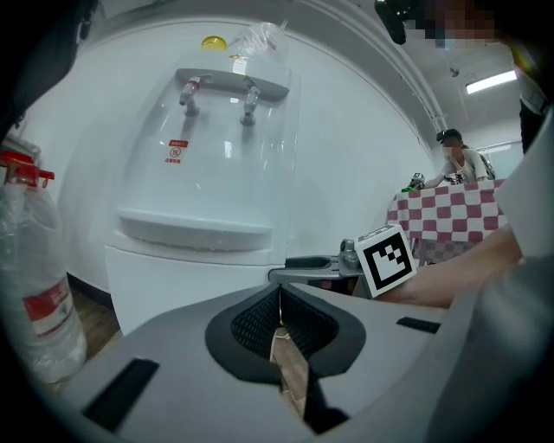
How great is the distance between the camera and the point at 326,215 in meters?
0.567

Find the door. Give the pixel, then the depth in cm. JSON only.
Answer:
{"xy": [190, 285], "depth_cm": 15.3}

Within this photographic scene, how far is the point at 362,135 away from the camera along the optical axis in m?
0.688

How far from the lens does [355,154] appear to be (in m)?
0.649

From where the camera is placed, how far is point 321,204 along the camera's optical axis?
0.559 meters

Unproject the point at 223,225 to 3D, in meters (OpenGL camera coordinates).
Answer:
(-0.062, -0.005, -0.144)

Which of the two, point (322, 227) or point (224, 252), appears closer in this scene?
point (224, 252)

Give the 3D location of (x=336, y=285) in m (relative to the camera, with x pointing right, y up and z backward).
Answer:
(0.076, -0.084, -0.152)

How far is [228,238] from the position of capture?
0.152 meters

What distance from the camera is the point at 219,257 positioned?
16.2cm

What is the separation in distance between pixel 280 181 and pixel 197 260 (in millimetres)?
166

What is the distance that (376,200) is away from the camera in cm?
70.7

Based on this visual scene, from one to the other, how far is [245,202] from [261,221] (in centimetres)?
4.1

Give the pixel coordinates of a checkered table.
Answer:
(450,215)

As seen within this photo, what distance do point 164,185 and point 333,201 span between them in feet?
1.998

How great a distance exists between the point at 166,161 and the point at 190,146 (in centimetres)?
4.5

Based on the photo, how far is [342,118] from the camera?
0.634 metres

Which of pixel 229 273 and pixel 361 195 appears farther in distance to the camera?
pixel 361 195
